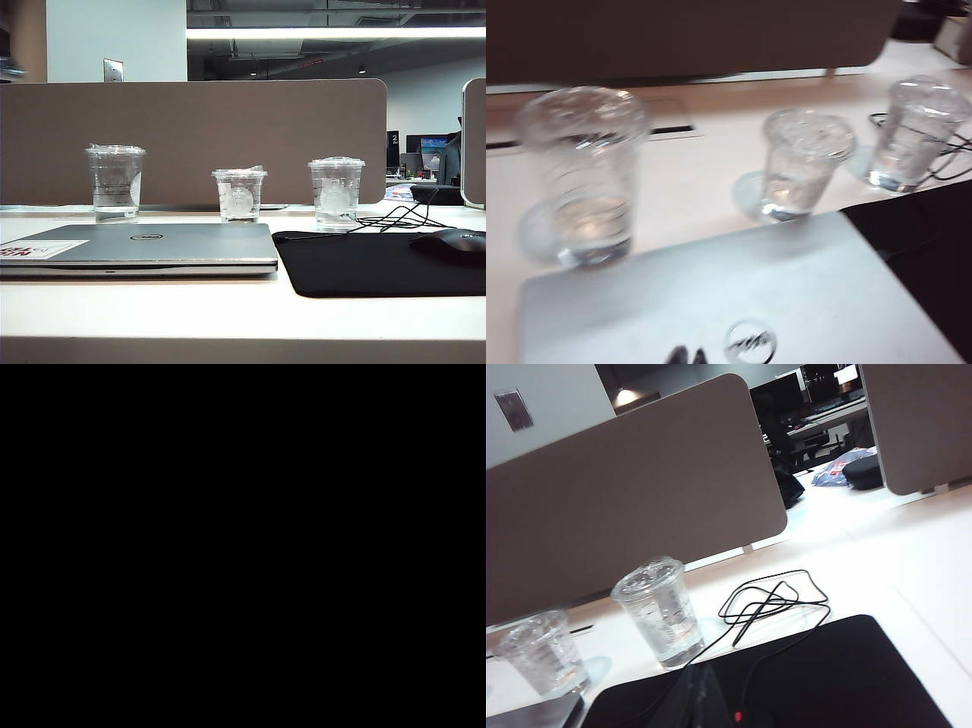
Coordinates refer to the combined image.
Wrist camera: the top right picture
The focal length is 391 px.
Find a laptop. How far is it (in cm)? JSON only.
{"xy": [789, 300], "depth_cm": 34.6}
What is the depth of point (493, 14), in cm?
49.1
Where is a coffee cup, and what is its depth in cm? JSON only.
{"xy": [803, 163], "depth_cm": 37.2}
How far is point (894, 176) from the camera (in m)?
0.49
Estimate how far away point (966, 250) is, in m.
0.44
